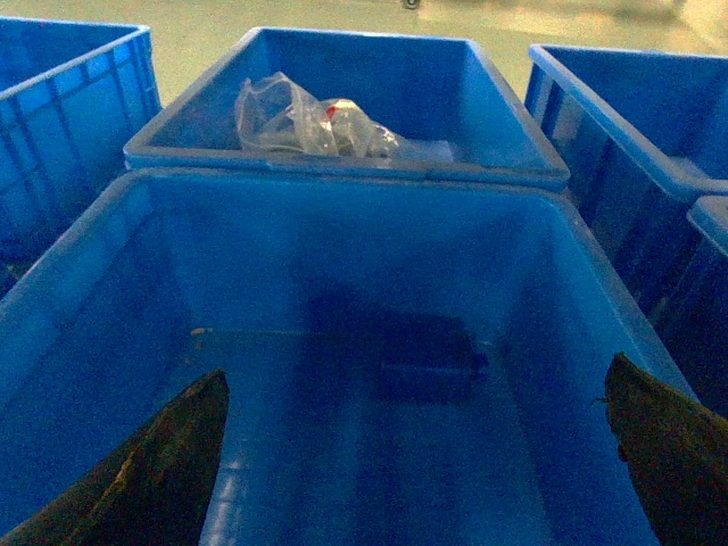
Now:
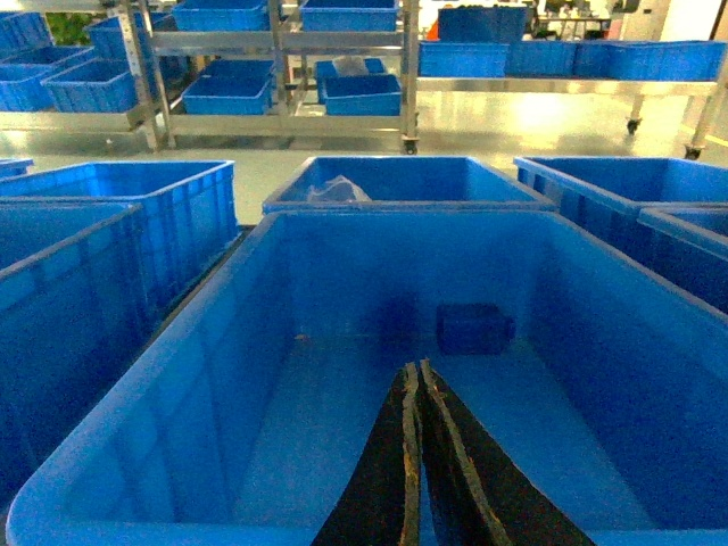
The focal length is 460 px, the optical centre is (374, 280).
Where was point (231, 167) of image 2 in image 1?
[146, 37]
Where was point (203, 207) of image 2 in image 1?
[92, 106]
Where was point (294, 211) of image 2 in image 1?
[166, 169]
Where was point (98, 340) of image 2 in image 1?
out of view
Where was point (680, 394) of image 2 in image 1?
out of view
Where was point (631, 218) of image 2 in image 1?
[679, 207]
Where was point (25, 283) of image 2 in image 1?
out of view
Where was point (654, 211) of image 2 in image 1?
[719, 206]
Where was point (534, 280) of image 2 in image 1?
[518, 290]
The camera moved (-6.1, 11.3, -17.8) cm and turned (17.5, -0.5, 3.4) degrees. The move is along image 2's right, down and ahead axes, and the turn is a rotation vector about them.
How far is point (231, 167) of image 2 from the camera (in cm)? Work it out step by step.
Same point in image 1: (146, 37)
Lens distortion: small
With the camera's turn undone = (146, 37) rotated by (-17.5, 0.5, -3.4) degrees = (164, 208)
Disparity in x = 164 - 231 = -67 px
Pixels from centre = 164 - 374 = -210 px
Depth = (focal length * move right - pixels from centre * move ahead) / disparity = (460 * (-6.1) - (-210) * (-17.8)) / (-67) = (-2806 - 3738) / (-67) = -6544 / (-67) = 97.7 cm
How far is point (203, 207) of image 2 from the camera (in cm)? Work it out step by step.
Same point in image 1: (92, 106)
Lens distortion: small
With the camera's turn undone = (92, 106) rotated by (-17.5, 0.5, -3.4) degrees = (109, 270)
Disparity in x = 109 - 203 = -94 px
Pixels from centre = 109 - 374 = -265 px
Depth = (focal length * move right - pixels from centre * move ahead) / disparity = (460 * (-6.1) - (-265) * (-17.8)) / (-94) = (-2806 - 4717) / (-94) = -7523 / (-94) = 80.0 cm
